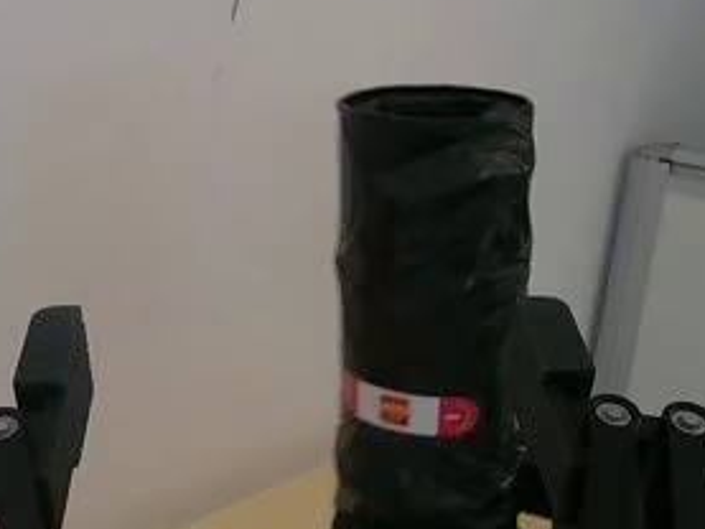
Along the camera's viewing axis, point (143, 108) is forty centimetres out.
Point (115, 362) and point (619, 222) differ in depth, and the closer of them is point (115, 362).
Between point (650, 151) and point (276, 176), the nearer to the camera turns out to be point (276, 176).
